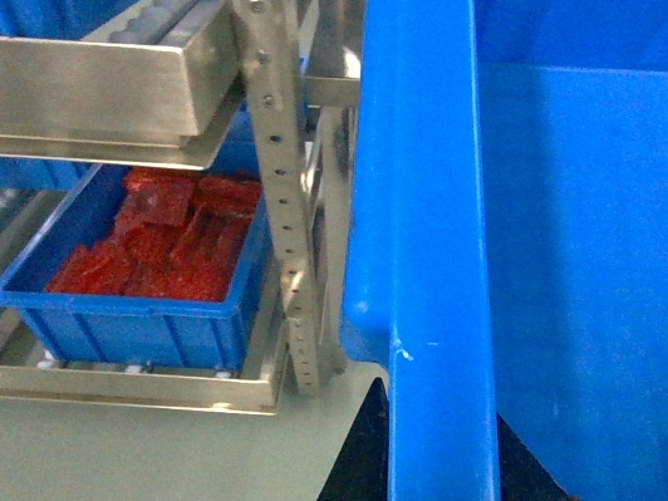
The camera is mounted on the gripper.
- Okay, the smaller blue box at (147, 324) versus the metal shelf at (286, 217): which one's closer to the camera?
- the metal shelf
- how far away is pixel (534, 281) from the metal shelf at (286, 217)
Report lengths in inches.
- Estimated: 18.9 inches.
- Given 5.1 inches, is pixel (534, 281) nearer the camera than that?
- no
- Pixel (412, 431) is how far from the smaller blue box at (147, 324)? Report lengths in inches.
- They're about 31.7 inches apart.
